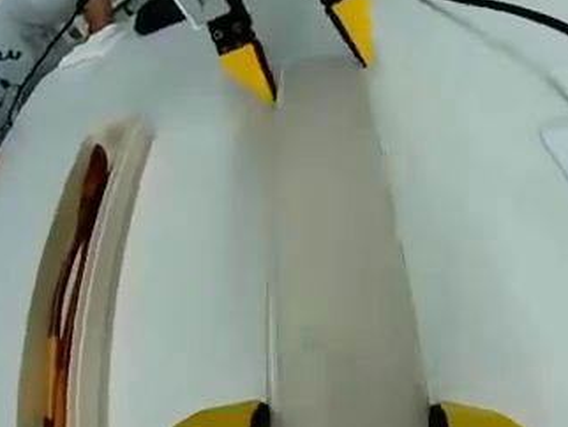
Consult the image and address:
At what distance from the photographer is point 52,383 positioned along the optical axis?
155 millimetres

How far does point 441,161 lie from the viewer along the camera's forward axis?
16.9cm

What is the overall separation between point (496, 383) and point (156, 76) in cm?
35.3

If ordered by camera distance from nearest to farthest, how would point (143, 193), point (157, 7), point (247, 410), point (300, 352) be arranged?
1. point (247, 410)
2. point (300, 352)
3. point (143, 193)
4. point (157, 7)

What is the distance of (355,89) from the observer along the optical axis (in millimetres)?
199

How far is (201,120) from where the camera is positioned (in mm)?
251

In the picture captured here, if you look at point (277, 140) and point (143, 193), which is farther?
point (143, 193)

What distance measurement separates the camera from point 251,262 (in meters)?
0.171

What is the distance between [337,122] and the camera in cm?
18.5

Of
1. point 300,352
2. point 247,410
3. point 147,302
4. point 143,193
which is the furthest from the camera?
point 143,193

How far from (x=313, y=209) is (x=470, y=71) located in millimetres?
143

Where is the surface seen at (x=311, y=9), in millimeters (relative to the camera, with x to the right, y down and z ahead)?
(18, -192, 312)

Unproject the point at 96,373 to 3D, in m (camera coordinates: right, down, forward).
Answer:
(-0.099, 0.077, 0.159)

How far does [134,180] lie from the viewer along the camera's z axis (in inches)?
9.08

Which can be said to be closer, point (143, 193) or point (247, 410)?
point (247, 410)

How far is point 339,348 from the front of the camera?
122 mm

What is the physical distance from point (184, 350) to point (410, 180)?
13.1cm

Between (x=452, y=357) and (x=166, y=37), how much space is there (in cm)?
42.1

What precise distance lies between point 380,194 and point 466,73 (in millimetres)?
117

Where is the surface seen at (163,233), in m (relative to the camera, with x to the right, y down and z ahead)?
(-0.068, 0.010, 0.202)

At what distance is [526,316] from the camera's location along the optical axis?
115mm

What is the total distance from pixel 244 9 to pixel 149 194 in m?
0.125

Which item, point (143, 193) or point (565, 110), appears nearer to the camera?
point (565, 110)
